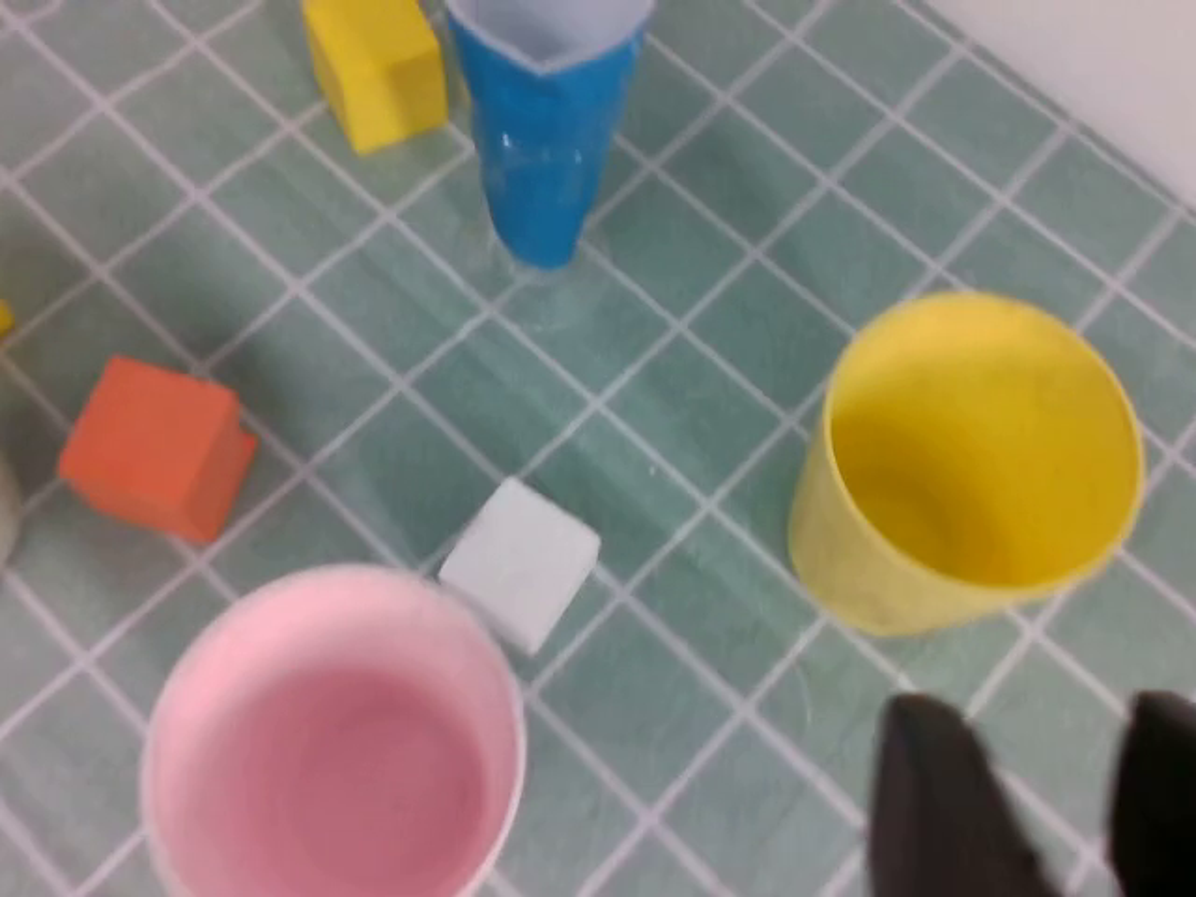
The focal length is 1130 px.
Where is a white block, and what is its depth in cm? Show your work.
Position in the image: (526, 555)
Edges: (468, 530), (570, 598)
Apparent size = √((570 − 468)² + (598 − 530)²) = 123 px
True size ≈ 3.5 cm
Depth = focal length × true size ÷ apparent size = 1130 × 3.5 ÷ 123 = 32.2 cm
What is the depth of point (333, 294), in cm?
38.2
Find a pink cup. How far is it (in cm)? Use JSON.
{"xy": [339, 748], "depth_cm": 32.4}
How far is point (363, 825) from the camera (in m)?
0.32
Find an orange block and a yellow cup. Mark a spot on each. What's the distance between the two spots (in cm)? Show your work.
Orange block: pixel (156, 456), depth ≈ 31.7 cm
Yellow cup: pixel (974, 477), depth ≈ 34.8 cm
Gap in the image plane ≈ 23.9 cm
Depth gap = 34.8 − 31.7 = 3.1 cm
Total distance = √(gap in the image plane² + depth gap²) = √(23.9² + 3.1²) = 24.1 cm
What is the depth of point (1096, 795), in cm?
34.5
